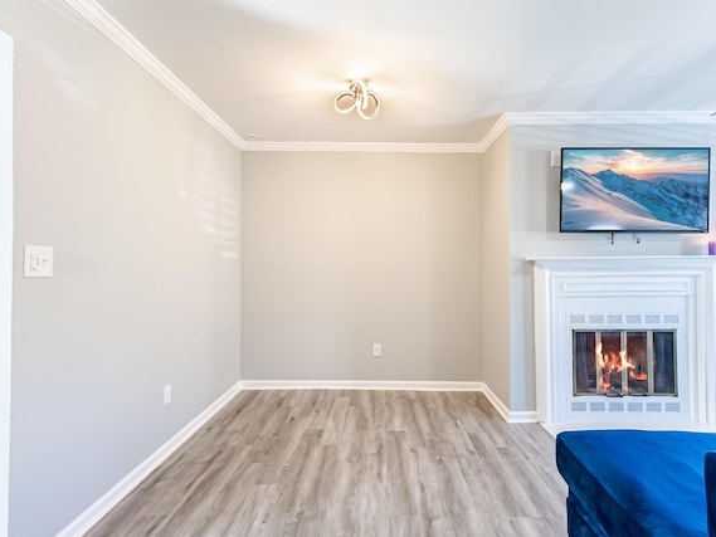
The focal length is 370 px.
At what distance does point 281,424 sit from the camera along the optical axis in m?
3.02

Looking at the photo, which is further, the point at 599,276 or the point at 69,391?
the point at 599,276

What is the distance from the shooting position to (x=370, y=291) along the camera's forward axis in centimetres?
388

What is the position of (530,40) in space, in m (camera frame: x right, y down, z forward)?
(0.97, -1.27, 2.04)

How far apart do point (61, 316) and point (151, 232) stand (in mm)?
817

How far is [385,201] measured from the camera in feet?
12.7

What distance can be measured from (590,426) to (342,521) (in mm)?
2114

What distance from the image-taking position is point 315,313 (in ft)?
12.8

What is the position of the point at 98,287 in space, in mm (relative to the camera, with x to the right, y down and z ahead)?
(-1290, 94, 1931)

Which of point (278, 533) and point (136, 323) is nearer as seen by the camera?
point (278, 533)

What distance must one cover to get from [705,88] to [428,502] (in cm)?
332

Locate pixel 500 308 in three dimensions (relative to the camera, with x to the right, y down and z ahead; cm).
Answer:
(127, 36, 328)

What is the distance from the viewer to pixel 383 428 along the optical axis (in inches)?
114

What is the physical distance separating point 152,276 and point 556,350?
298 cm

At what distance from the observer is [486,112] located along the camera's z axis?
301cm

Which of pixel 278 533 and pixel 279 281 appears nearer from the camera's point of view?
pixel 278 533

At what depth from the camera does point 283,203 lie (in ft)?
12.9

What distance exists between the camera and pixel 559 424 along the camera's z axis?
2873 mm

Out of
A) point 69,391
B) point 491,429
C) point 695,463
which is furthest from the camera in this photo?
point 491,429

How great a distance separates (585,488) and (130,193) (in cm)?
257

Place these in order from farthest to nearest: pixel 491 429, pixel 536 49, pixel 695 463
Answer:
pixel 491 429 → pixel 536 49 → pixel 695 463

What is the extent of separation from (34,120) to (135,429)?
1.66 m

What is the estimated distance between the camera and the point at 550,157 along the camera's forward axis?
9.91ft
